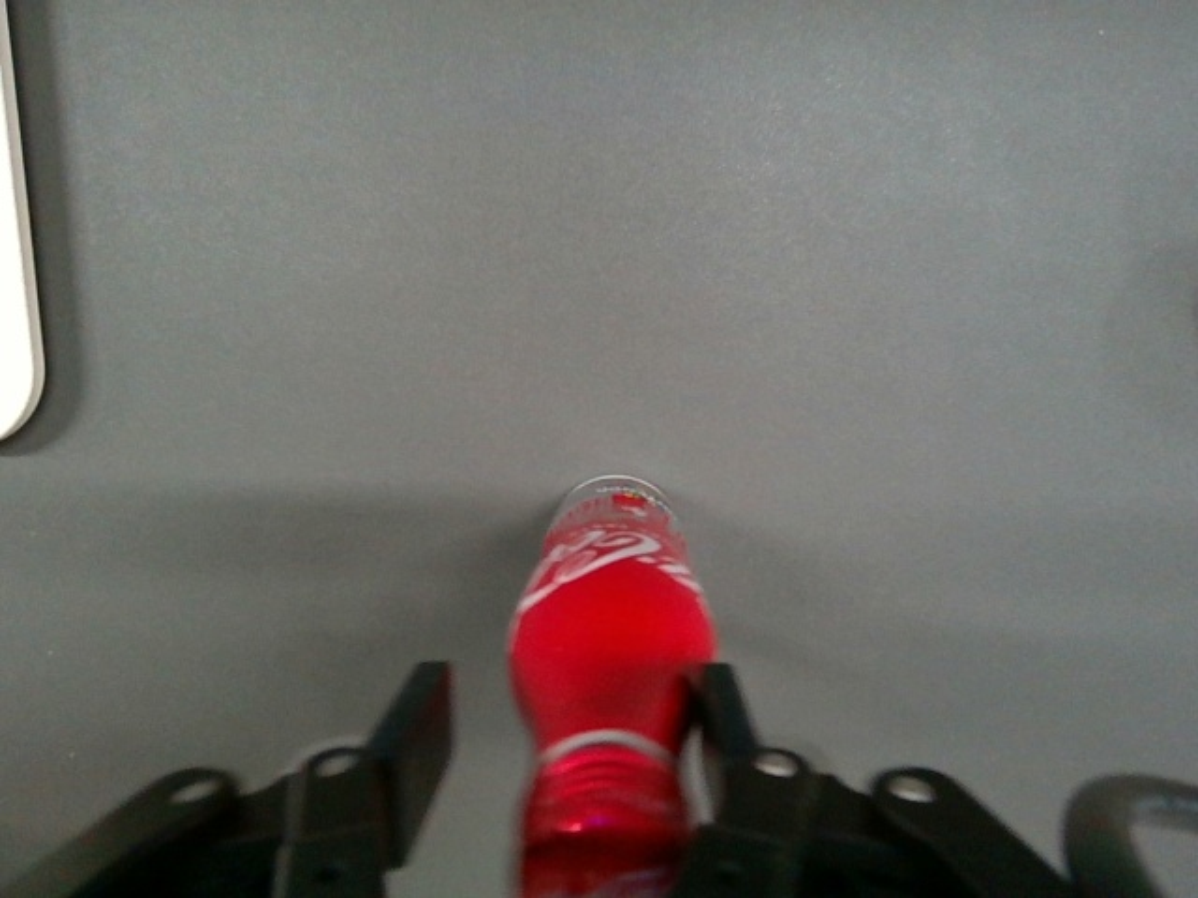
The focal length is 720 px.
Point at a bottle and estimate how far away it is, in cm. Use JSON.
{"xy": [611, 635], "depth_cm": 14.8}
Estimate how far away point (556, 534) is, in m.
0.23
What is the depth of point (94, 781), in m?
0.30
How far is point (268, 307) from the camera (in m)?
0.27
